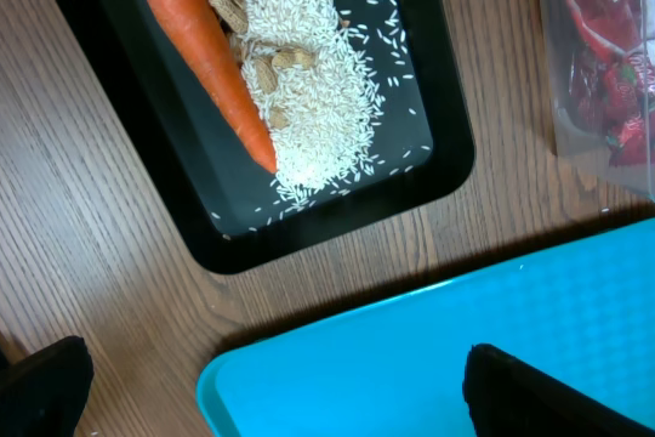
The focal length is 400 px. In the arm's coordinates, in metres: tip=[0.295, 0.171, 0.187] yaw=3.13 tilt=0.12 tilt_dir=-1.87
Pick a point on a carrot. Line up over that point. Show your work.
Carrot: at (187, 18)
Where the gripper would land: (269, 174)
Gap right in the image ≈ -0.046 m
Gap up in the image ≈ 0.094 m
Image right, in the arm's axes = (cos(yaw), sin(yaw)) = (cos(3.13), sin(3.13)) = (-1.000, 0.012)
Image up, in the arm's axes = (-sin(yaw), cos(yaw)) = (-0.012, -1.000)
Move = gap right · image right + gap up · image up = -0.046 · (-1.000, 0.012) + 0.094 · (-0.012, -1.000) = (0.045, -0.095) m
Target = tip + move = (0.295, 0.171) + (0.045, -0.095) = (0.340, 0.076) m
Length of the move = √(0.045² + (-0.095)²) = 0.105 m
Lined up before moving (within 0.02 m)? 0.105 ≥ 0.02, so no
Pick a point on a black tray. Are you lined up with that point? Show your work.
Black tray: at (209, 177)
Where the gripper would land: (269, 174)
Gap right in the image ≈ -0.042 m
Gap up in the image ≈ -0.002 m
Image right, in the arm's axes = (cos(yaw), sin(yaw)) = (cos(3.13), sin(3.13)) = (-1.000, 0.012)
Image up, in the arm's axes = (-sin(yaw), cos(yaw)) = (-0.012, -1.000)
Move = gap right · image right + gap up · image up = -0.042 · (-1.000, 0.012) + (-0.002) · (-0.012, -1.000) = (0.042, 0.001) m
Target = tip + move = (0.295, 0.171) + (0.042, 0.001) = (0.337, 0.172) m
Length of the move = √(0.042² + 0.001²) = 0.042 m
Lined up (within 0.02 m)? 0.042 ≥ 0.02, so no
